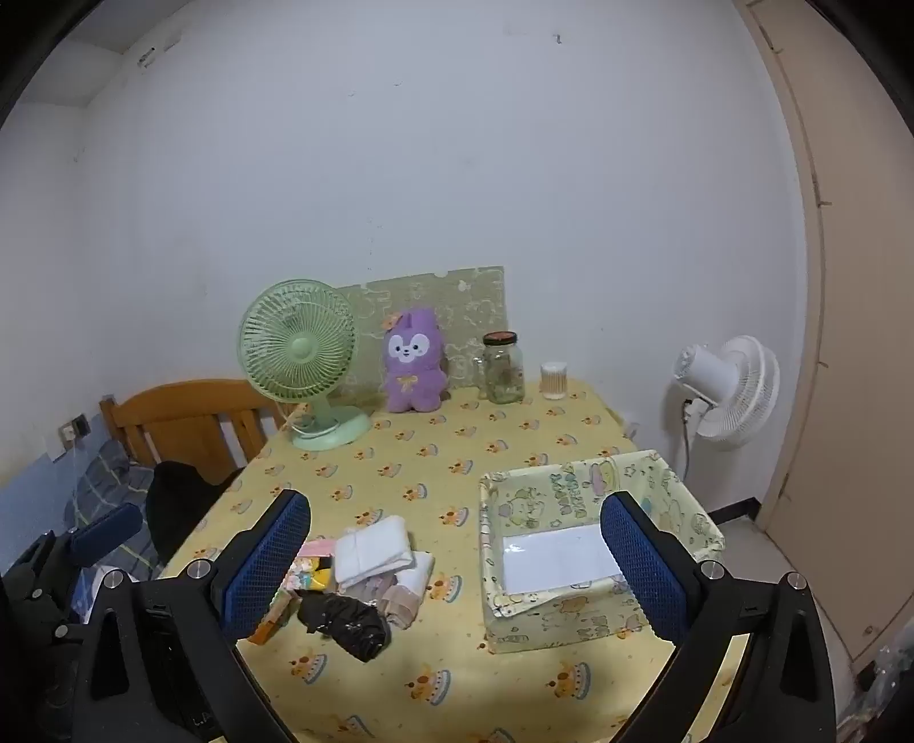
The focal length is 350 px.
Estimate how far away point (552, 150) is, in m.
0.642
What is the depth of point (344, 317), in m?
0.574
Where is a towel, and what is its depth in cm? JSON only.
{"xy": [379, 548], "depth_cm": 33.3}
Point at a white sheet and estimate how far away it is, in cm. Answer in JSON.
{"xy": [541, 560], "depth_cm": 33.3}
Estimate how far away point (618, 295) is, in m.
0.764
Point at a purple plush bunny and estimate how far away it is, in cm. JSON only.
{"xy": [414, 344], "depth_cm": 73.7}
